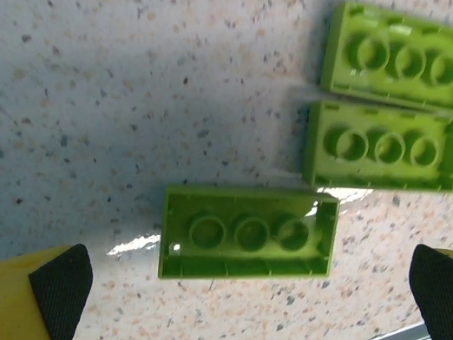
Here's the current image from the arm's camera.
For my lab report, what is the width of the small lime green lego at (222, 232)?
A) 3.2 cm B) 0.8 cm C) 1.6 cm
A
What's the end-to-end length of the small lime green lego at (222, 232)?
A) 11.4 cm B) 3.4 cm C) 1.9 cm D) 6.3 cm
D
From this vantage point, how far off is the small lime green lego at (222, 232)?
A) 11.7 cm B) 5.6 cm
A
